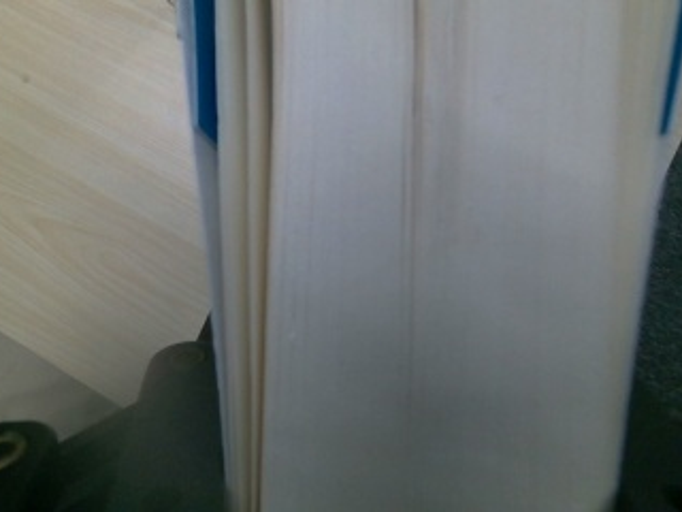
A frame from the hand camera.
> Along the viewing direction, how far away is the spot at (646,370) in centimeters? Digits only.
91.2
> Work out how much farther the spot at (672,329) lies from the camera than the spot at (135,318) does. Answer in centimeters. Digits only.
63.5
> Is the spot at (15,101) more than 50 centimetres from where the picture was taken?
Nope.
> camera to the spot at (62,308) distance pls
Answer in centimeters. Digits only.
28.4
